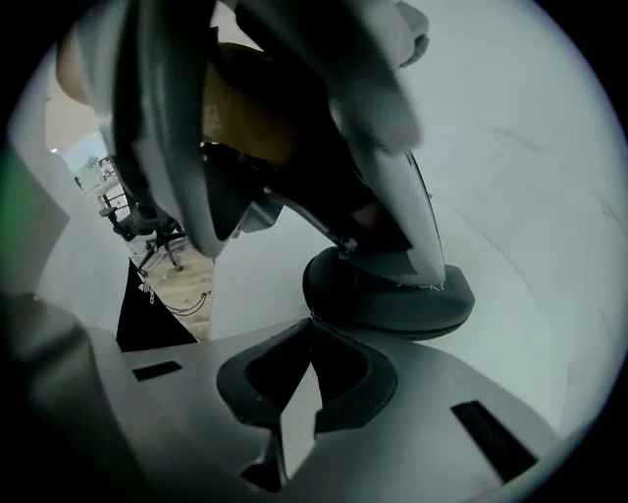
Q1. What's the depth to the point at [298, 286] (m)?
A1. Roughly 0.151m from the viewpoint.

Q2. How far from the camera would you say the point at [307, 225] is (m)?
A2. I'd estimate 0.229m.

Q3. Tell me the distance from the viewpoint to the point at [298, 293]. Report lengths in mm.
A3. Looks like 145mm.

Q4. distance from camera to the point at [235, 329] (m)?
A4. 0.111m or so.

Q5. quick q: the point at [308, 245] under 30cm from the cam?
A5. yes

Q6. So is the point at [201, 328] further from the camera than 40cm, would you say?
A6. yes

